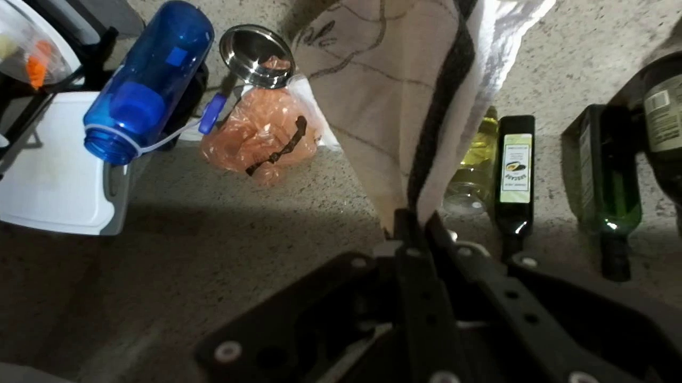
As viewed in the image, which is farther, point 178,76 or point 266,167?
point 266,167

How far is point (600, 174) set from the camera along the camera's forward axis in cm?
56.8

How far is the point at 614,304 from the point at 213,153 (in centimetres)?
82.9

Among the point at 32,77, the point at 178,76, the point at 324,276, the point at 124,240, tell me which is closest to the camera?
the point at 324,276

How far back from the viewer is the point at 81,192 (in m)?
0.633

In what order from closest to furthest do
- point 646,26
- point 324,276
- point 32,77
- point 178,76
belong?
point 324,276 → point 646,26 → point 178,76 → point 32,77

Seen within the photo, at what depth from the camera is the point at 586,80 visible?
579 mm

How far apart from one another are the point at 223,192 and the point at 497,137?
1.945ft

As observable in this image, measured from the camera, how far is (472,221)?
65.7cm

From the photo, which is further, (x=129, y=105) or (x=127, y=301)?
(x=127, y=301)

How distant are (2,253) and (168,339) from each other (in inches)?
14.45

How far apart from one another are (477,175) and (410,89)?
1.615ft

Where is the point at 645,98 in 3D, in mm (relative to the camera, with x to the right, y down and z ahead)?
(401, -125, 520)

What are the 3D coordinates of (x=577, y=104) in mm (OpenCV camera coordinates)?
(373, -141, 625)

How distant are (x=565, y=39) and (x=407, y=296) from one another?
1.864ft

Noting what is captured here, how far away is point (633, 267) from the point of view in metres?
0.554

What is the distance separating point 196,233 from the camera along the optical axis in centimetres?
85.8

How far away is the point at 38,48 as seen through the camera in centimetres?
64.5

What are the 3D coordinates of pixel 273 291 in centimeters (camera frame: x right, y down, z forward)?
(-12.9, 18.1, 71.6)

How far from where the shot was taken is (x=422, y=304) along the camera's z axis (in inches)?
3.71

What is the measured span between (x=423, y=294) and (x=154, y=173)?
106.0 centimetres

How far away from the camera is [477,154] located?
629mm

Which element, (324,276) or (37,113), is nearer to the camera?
(324,276)
